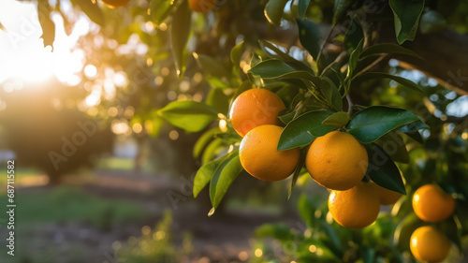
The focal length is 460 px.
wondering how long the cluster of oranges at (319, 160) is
227 millimetres
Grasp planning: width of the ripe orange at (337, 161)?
71 millimetres
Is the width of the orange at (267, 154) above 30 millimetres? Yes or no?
Yes
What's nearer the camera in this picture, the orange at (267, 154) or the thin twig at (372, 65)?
The orange
